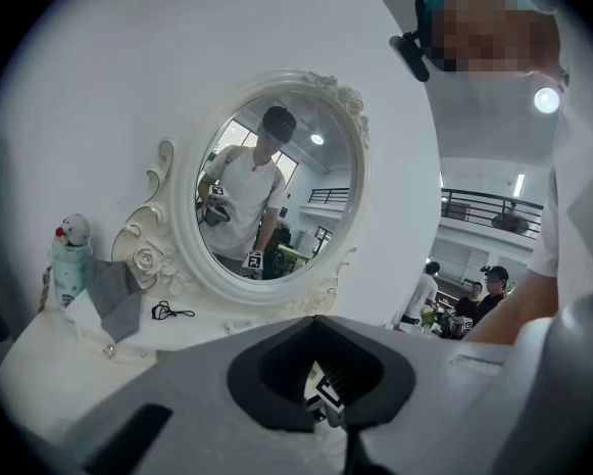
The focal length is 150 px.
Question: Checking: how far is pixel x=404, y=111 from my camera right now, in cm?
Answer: 56.1 cm

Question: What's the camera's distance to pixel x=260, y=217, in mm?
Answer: 417 mm

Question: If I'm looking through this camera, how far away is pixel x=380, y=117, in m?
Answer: 0.476 m

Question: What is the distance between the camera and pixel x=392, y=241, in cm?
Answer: 72.7 cm

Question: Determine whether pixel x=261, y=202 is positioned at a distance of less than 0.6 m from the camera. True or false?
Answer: True

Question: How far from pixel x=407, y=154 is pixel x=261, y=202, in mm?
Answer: 793 mm

